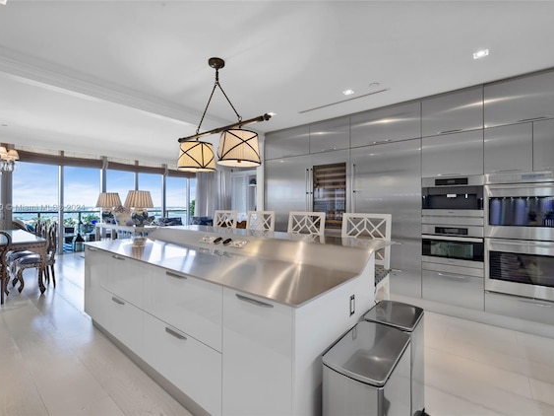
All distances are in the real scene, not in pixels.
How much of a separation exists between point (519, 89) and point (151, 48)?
3594 mm

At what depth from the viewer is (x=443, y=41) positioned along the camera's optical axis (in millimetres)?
2234

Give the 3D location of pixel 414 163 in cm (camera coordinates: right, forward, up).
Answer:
(172, 338, 56)

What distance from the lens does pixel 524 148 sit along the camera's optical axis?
2.73 m

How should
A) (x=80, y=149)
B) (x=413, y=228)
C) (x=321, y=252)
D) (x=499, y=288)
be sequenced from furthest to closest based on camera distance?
(x=80, y=149)
(x=413, y=228)
(x=499, y=288)
(x=321, y=252)

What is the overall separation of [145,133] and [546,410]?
6017 mm

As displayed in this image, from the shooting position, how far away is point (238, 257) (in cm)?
199

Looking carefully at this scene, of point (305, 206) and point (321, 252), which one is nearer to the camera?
point (321, 252)

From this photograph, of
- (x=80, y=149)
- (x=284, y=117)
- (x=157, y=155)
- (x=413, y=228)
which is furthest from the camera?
(x=157, y=155)

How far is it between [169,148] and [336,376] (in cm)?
643

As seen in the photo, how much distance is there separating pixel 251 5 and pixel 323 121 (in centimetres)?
256

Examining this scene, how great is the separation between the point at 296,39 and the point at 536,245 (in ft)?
9.81

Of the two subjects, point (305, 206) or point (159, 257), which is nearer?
point (159, 257)

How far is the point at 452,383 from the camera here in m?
1.90

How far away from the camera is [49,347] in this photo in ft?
7.43

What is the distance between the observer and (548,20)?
198 cm

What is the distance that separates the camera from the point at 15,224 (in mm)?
5508

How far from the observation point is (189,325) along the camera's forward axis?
1.53 m

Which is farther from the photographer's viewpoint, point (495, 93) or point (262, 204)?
point (262, 204)

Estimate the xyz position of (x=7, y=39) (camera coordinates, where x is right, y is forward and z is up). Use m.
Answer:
(-2.23, 2.20, 1.39)

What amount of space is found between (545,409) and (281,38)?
10.3 feet

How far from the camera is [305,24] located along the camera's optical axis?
6.65 feet

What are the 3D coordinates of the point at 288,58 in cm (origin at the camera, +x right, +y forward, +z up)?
(11, 247, 137)
